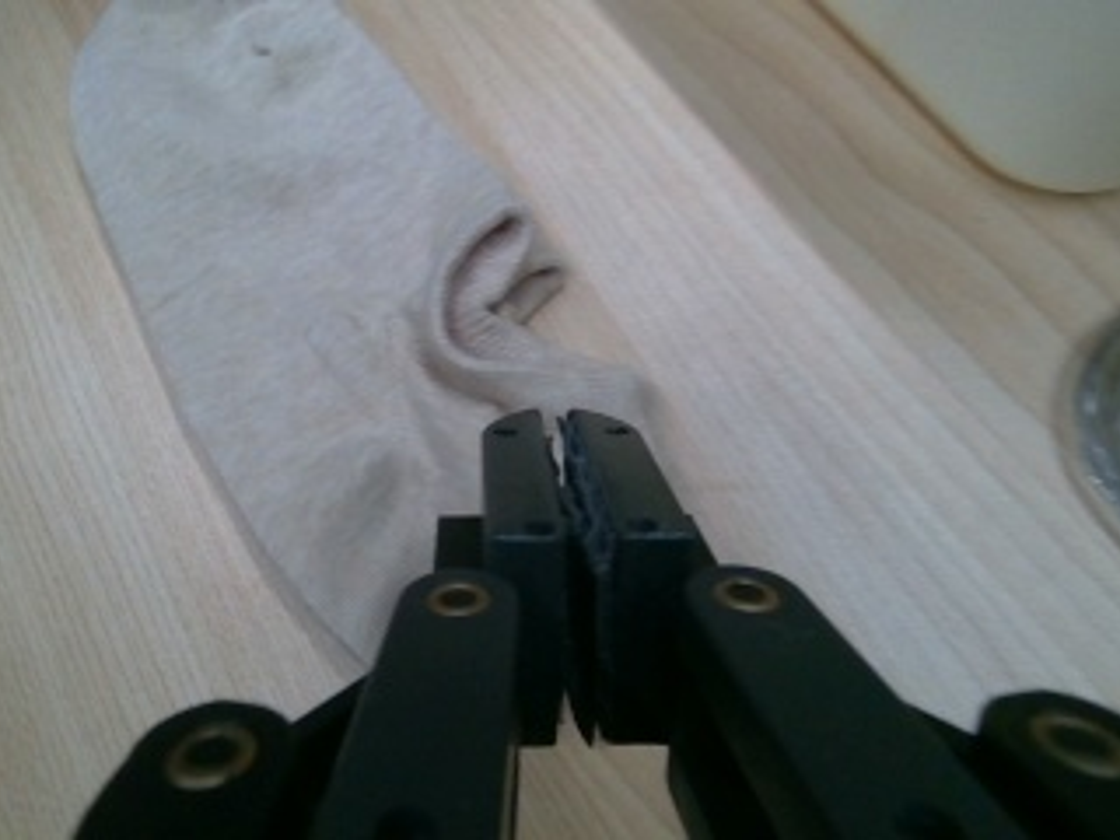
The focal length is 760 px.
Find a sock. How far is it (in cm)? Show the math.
Position in the image: (274, 264)
Endpoints: (166, 382), (487, 162)
Size in pixels = sqrt((487 - 166)**2 + (382 - 162)**2) = 389 px
Real size ~ 8.8 cm
Depth = focal length * real size / size in pixels = 760 * 8.8 / 389 = 17.2 cm
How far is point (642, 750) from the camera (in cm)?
13.6
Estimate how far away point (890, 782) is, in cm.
4.7
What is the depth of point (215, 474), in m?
0.158
